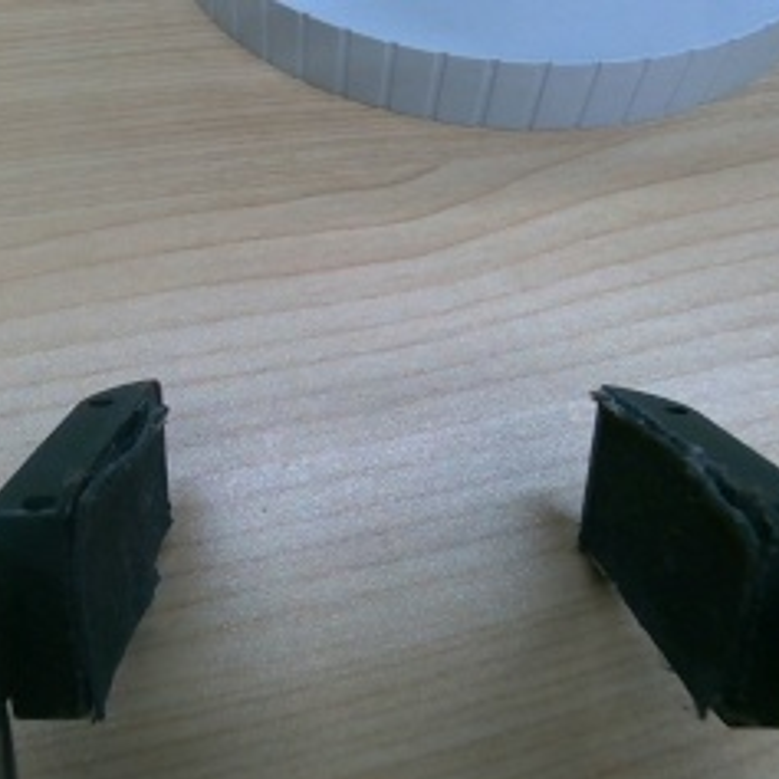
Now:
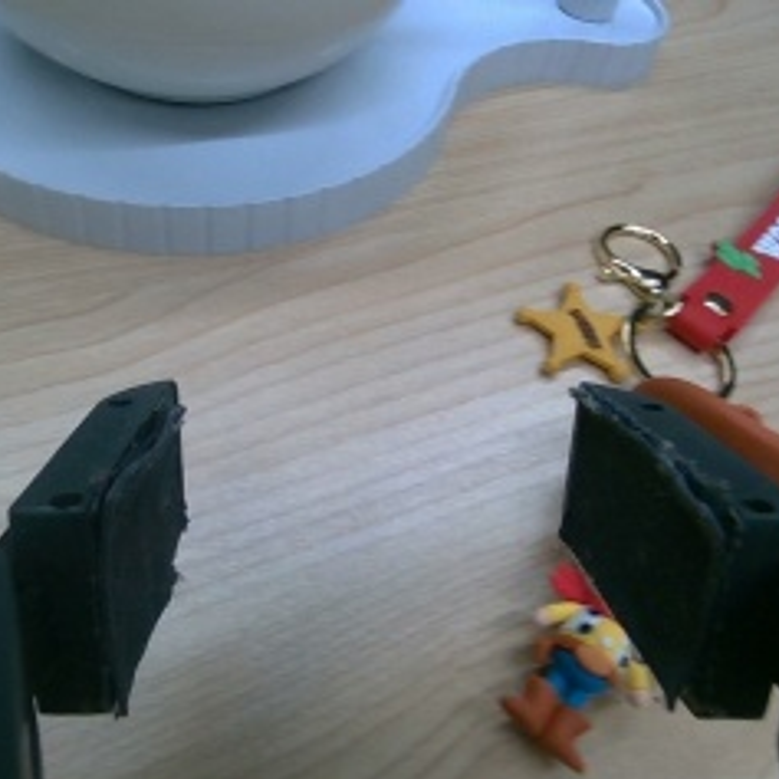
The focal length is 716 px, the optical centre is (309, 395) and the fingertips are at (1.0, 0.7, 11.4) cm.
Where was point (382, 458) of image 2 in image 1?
[768, 393]
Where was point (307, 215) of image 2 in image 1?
[660, 86]
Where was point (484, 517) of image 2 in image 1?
out of view
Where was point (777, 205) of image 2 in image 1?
out of view
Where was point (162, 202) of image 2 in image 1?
[491, 56]
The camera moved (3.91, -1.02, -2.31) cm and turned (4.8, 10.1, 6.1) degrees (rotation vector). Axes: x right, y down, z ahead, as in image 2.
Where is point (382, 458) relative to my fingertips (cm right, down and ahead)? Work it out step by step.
Match in image 1: (768, 393)
Lens distortion: small
Corrected for the turn = (768, 393) rotated by (-4.8, -10.1, -6.1) degrees = (607, 412)
Shift in x = 607 - 382 = 225 px
Pixels from centre = 607 - 309 = 298 px
Depth = (focal length * move right - pixels from centre * move ahead) / shift = (716 * 3.91 - 298 * (-2.31)) / 225 = (2799.56 - (-688.38)) / 225 = 3487.94 / 225 = 15.5 cm
Right of the camera = (x - centre x) * depth / focal length = (382 - 309) * 15.5 / 716 = 1.6 cm
Down from the camera = (y - centre y) * depth / focal length = (458 - 395) * 15.5 / 716 = 1.4 cm
Offset = (right, down, depth) - fingertips = (1.6, 1.4, 15.5) - (1.0, 0.7, 11.4) = (0.6, 0.7, 4.1) cm
Between the fingers? no
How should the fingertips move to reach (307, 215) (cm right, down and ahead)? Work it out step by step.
Match in image 1: (660, 86)
Lens distortion: small
Corrected for the turn = (660, 86) rotated by (-4.8, -10.1, -6.1) degrees = (479, 146)
Shift in x = 479 - 307 = 172 px
Pixels from centre = 479 - 309 = 170 px
Depth = (focal length * move right - pixels from centre * move ahead) / shift = (716 * 3.91 - 170 * (-2.31)) / 172 = (2799.56 - (-392.7)) / 172 = 3192.26 / 172 = 18.6 cm
Right of the camera = (x - centre x) * depth / focal length = (307 - 309) * 18.6 / 716 = -0.1 cm
Down from the camera = (y - centre y) * depth / focal length = (215 - 395) * 18.6 / 716 = -4.7 cm
Offset = (right, down, depth) - fingertips = (-0.1, -4.7, 18.6) - (1.0, 0.7, 11.4) = (-1.1, -5.4, 7.2) cm
Between the fingers? no
